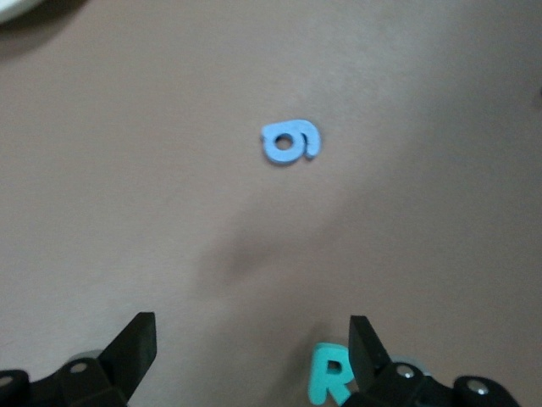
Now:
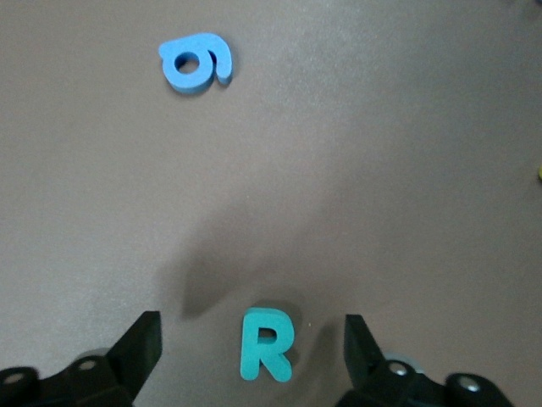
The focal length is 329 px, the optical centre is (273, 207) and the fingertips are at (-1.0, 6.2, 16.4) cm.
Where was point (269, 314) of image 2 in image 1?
[337, 349]
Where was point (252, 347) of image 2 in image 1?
[321, 376]
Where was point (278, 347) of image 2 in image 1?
[343, 378]
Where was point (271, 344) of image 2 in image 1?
[337, 375]
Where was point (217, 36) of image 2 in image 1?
[309, 122]
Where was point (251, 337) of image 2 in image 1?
[320, 367]
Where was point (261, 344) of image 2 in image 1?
[329, 374]
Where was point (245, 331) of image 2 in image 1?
[315, 362]
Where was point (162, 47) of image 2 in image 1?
[265, 128]
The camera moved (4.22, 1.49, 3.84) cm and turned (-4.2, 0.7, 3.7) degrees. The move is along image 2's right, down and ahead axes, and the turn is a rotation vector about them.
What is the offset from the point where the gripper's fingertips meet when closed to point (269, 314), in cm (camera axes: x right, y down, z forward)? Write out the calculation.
Match in image 1: (337, 349)
Lens distortion: small
Without the rotation = (337, 349) rotated by (4.2, -0.7, -3.7) degrees = (339, 317)
Shift in x = 339 - 269 = 70 px
Pixels from centre = 339 - 273 = 66 px
Depth = (focal length * move right - pixels from centre * move ahead) / shift = (329 * 4.22 - 66 * 3.84) / 70 = (1388.38 - 253.44) / 70 = 1134.94 / 70 = 16.2 cm
Right of the camera = (x - centre x) * depth / focal length = (269 - 273) * 16.2 / 329 = -0.2 cm
Down from the camera = (y - centre y) * depth / focal length = (314 - 207) * 16.2 / 329 = 5.3 cm
From the fingertips = (right, down, depth) - fingertips = (-0.2, 5.3, 16.2) - (-1.0, 6.2, 16.4) = (0.8, -0.9, -0.2) cm
Would the fingertips close on that exact spot? yes
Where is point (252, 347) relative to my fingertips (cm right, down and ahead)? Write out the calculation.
Match in image 1: (321, 376)
Lens distortion: small
Without the rotation = (321, 376) rotated by (4.2, -0.7, -3.7) degrees = (325, 343)
Shift in x = 325 - 252 = 73 px
Pixels from centre = 325 - 273 = 52 px
Depth = (focal length * move right - pixels from centre * move ahead) / shift = (329 * 4.22 - 52 * 3.84) / 73 = (1388.38 - 199.68) / 73 = 1188.7 / 73 = 16.3 cm
Right of the camera = (x - centre x) * depth / focal length = (252 - 273) * 16.3 / 329 = -1.0 cm
Down from the camera = (y - centre y) * depth / focal length = (347 - 207) * 16.3 / 329 = 6.9 cm
From the fingertips = (right, down, depth) - fingertips = (-1.0, 6.9, 16.3) - (-1.0, 6.2, 16.4) = (0.0, 0.7, -0.1) cm
Would the fingertips close on that exact spot? yes
